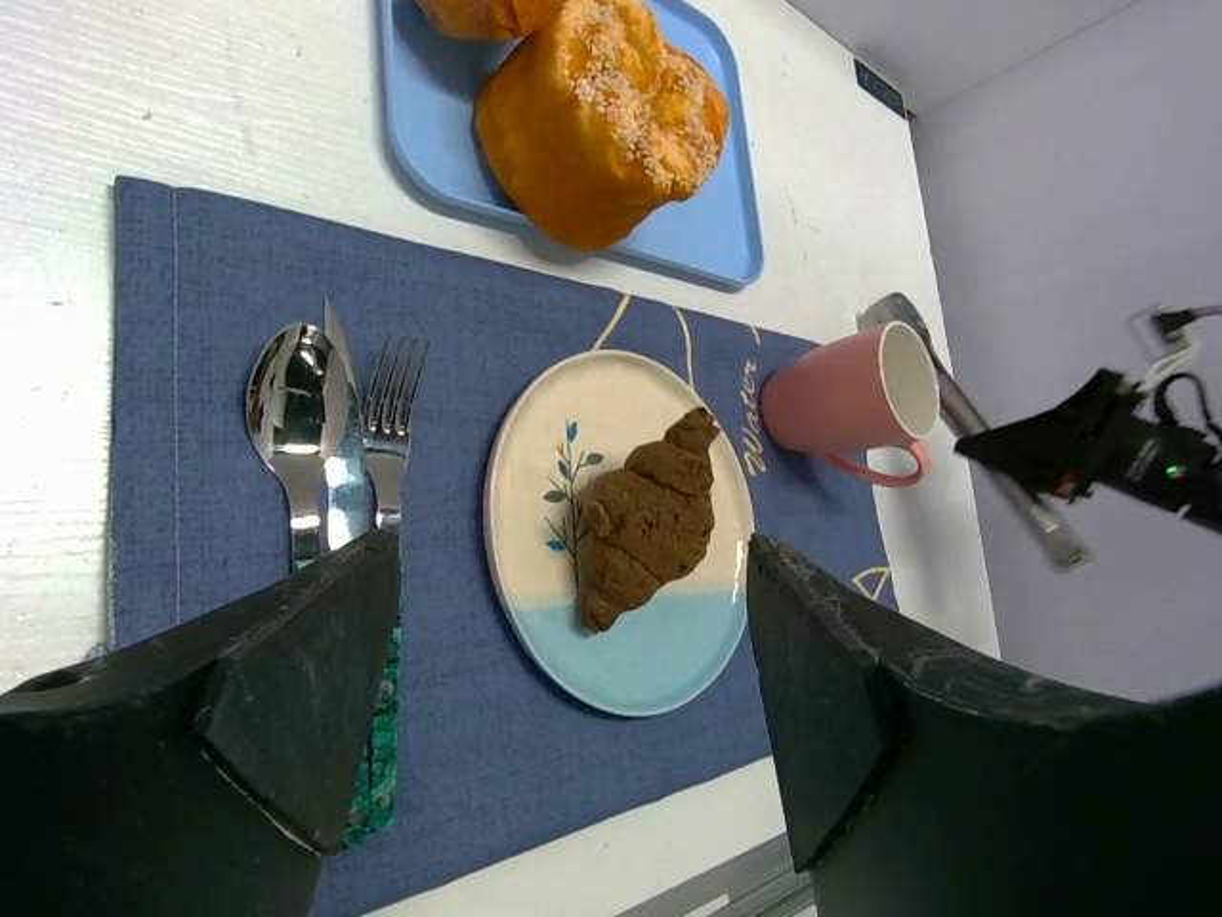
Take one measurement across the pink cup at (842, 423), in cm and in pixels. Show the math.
True size ≈ 11.5 cm
Edges: (782, 447), (939, 387)
Apparent size = √((939 − 782)² + (447 − 387)²) = 168 px
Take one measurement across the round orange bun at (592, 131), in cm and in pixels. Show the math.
True size ≈ 13.3 cm
Edges: (514, 203), (682, 50)
Apparent size = √((682 − 514)² + (203 − 50)²) = 227 px
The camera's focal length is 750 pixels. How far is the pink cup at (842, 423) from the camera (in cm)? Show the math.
Distance = focal length × true size ÷ apparent size = 750 × 11.5 ÷ 168 = 51.3 cm
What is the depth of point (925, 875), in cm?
7.3
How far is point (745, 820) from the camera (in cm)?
46.9
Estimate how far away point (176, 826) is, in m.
0.071
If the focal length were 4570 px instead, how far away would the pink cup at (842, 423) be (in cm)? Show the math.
Distance = focal length × true size ÷ apparent size = 4570 × 11.5 ÷ 168 = 312.8 cm
